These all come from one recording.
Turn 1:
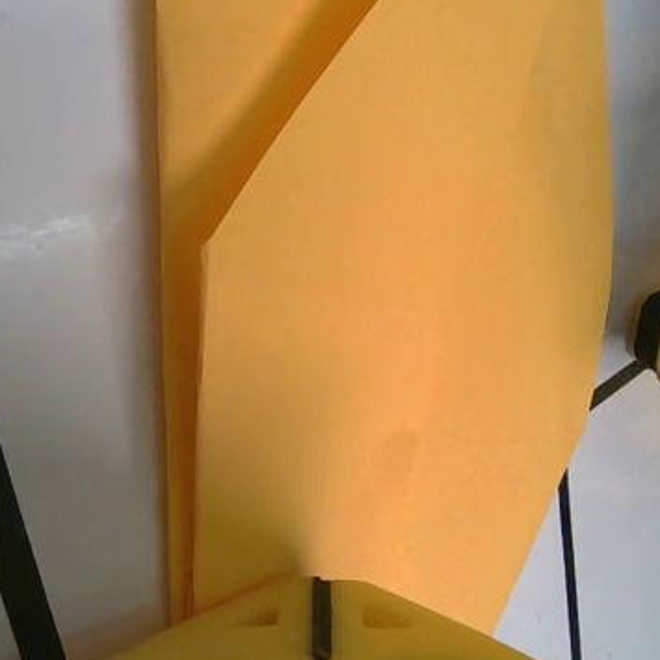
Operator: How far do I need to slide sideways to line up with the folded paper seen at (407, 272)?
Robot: 0.5 in right
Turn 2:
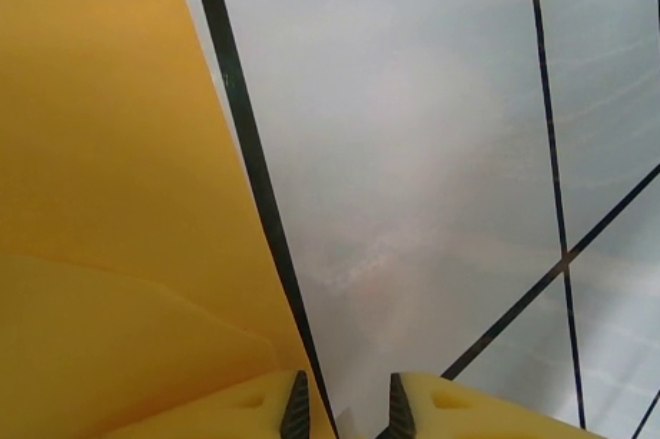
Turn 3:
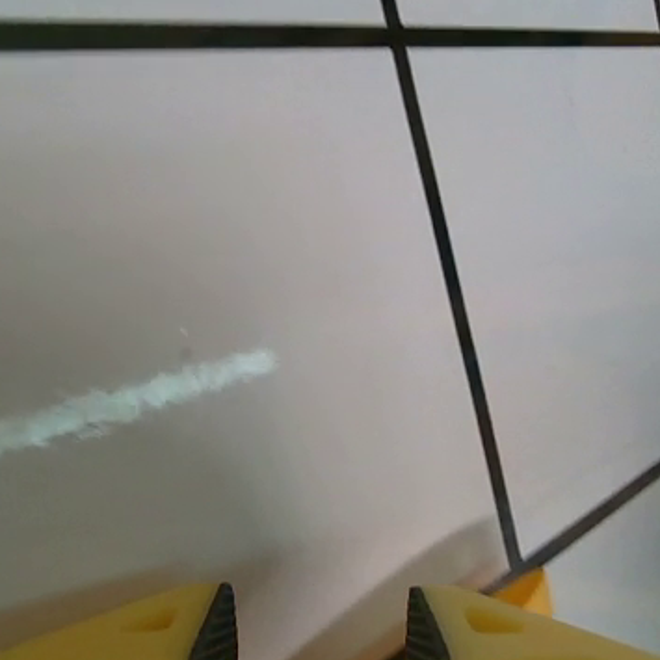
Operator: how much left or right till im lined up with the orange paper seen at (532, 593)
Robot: 1.5 in right
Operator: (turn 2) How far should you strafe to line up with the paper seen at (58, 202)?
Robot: 1.4 in left
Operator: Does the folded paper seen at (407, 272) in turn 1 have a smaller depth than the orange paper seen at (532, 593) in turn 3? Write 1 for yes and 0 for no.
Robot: 1
